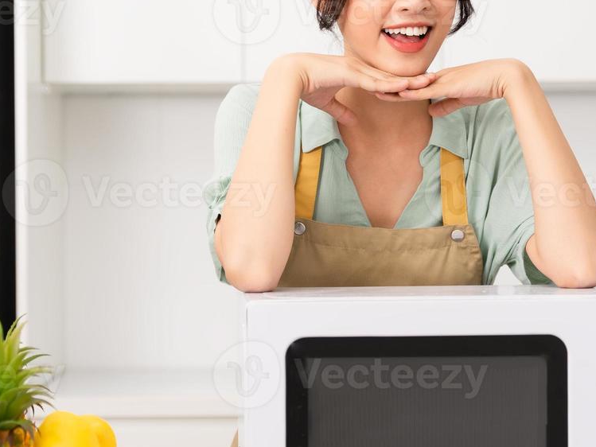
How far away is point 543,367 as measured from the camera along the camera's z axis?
842mm

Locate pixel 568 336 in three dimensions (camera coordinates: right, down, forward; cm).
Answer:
(22, 9, 84)

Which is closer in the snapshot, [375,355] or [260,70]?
[375,355]

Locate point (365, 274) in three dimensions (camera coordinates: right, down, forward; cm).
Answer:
(8, 6, 115)

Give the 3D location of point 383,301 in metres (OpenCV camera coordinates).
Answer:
(0.07, 0.06, 0.85)

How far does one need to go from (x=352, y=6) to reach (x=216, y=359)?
1352 millimetres

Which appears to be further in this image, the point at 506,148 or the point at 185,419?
the point at 185,419

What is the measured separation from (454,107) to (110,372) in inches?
53.2

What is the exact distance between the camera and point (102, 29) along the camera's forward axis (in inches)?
80.9

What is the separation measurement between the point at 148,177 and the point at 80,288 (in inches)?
11.5

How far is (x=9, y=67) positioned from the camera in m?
2.04

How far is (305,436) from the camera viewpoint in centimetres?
84

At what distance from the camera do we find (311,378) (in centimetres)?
84

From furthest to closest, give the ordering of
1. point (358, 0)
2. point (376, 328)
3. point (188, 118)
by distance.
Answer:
point (188, 118)
point (358, 0)
point (376, 328)

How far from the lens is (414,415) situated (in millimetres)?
856

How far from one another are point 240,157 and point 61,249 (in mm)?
1355

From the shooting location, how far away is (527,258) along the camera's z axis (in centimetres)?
117

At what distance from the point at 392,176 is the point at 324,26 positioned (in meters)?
0.19

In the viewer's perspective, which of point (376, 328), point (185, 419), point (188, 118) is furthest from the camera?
point (188, 118)

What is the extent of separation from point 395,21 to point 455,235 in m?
0.25

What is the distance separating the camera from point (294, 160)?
1142 mm

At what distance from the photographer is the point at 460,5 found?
4.00 feet

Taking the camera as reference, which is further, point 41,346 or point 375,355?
point 41,346
